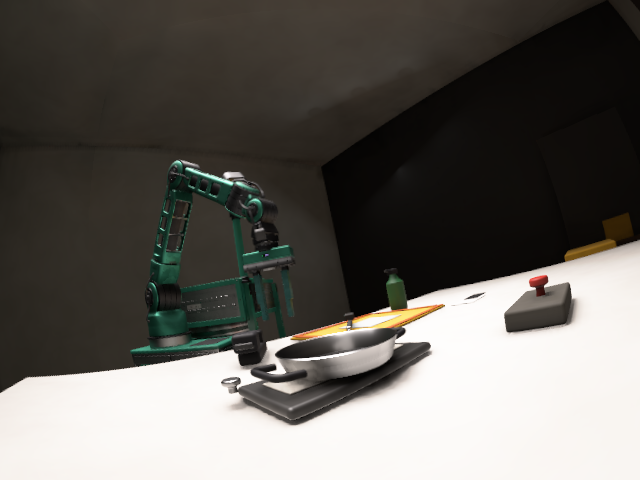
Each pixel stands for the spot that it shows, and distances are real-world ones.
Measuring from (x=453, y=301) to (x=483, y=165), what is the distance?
6.043ft

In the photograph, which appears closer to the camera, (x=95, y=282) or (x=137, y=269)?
(x=95, y=282)

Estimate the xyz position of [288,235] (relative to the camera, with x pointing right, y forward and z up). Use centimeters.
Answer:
(-35.7, 333.0, 5.1)

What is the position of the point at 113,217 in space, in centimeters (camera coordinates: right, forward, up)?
(-184.9, 218.5, 20.1)

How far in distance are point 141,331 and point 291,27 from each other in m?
2.610

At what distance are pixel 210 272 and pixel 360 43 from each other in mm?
2361

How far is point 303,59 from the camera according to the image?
1915 mm

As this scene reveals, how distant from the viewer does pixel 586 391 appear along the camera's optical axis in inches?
5.40

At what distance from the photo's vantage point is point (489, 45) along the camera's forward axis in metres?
1.840

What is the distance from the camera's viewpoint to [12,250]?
59.07 inches

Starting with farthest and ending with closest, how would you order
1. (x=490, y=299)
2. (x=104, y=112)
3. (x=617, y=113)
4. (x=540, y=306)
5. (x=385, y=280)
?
(x=385, y=280) → (x=104, y=112) → (x=617, y=113) → (x=490, y=299) → (x=540, y=306)

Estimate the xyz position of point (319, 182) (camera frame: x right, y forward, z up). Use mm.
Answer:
(-7, 3850, 761)

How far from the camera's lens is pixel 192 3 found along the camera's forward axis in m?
1.198

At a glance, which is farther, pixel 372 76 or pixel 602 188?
pixel 372 76

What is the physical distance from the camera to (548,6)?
1277 mm

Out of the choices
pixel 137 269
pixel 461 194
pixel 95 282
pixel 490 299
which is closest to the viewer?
pixel 490 299

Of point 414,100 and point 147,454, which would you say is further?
point 414,100

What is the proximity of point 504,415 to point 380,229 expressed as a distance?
3.085 meters

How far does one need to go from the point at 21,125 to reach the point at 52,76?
2.374 ft

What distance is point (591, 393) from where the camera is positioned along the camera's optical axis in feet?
0.429

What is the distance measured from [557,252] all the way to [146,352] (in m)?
2.637

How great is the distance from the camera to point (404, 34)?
68.96 inches

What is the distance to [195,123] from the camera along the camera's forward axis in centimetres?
238.8
